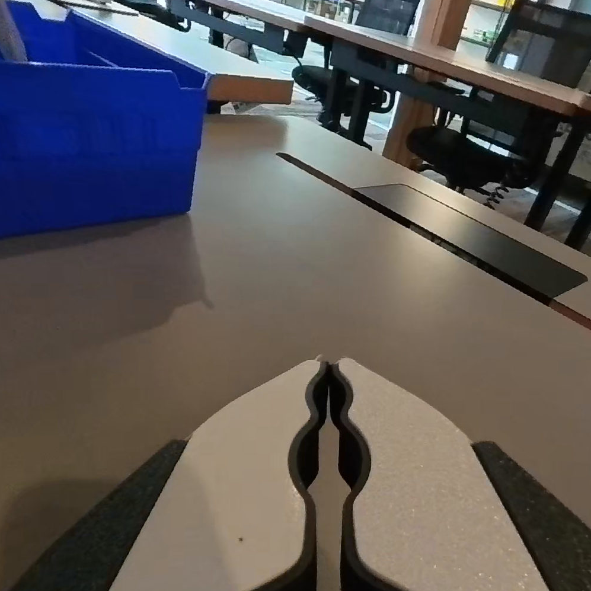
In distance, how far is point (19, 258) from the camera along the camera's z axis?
0.327 meters

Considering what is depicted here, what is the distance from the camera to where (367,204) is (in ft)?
1.866

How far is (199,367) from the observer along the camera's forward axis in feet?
0.852

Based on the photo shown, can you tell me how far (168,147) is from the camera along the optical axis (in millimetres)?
388

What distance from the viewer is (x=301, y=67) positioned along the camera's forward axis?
307.1 cm

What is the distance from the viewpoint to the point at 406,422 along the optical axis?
0.310 feet

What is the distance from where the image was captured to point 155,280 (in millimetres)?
334

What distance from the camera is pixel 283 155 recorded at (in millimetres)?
647
